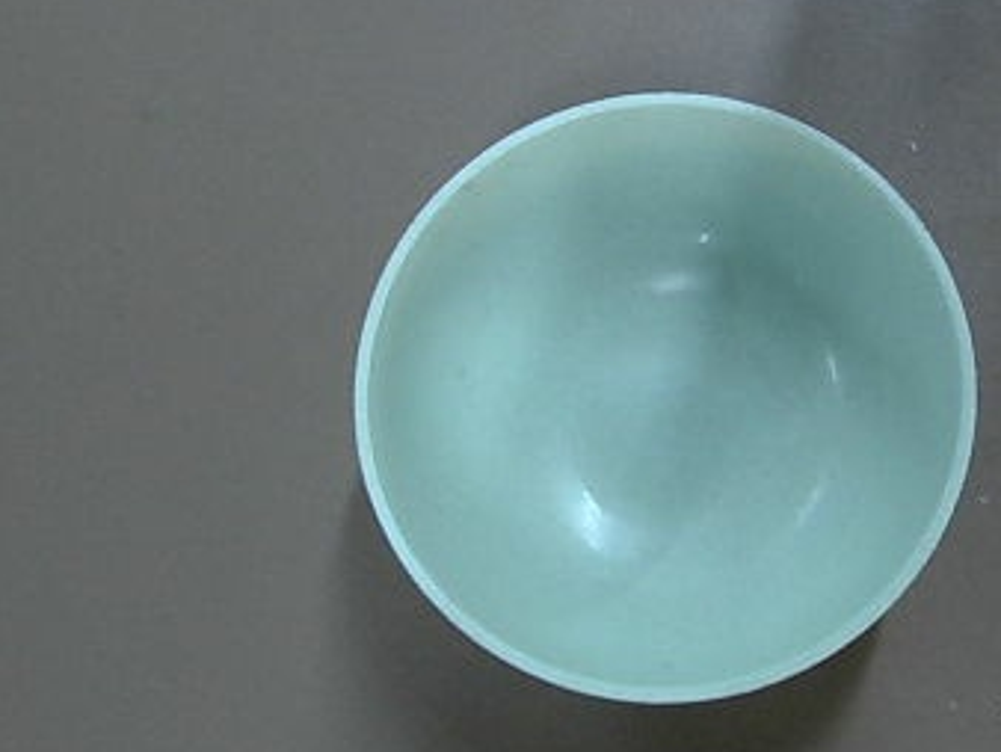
**Edge to edge, how wide is the top bowl at (670, 362)? Use centimetres. Just the number.**
13.4

